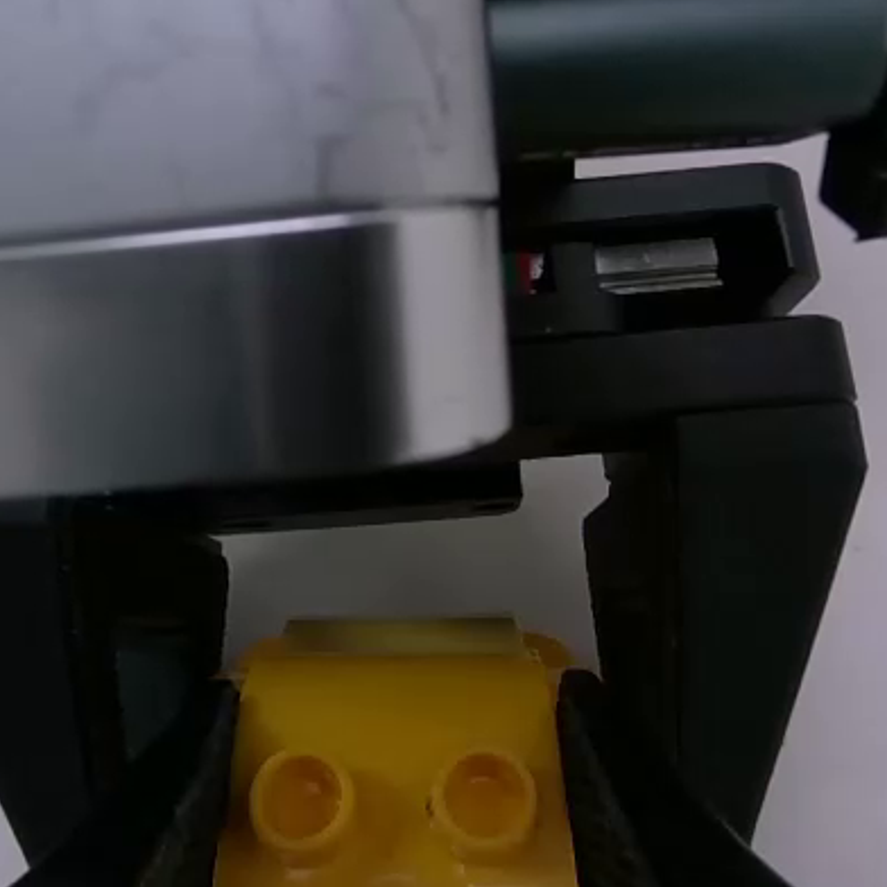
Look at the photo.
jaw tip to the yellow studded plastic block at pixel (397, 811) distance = 0.9 cm
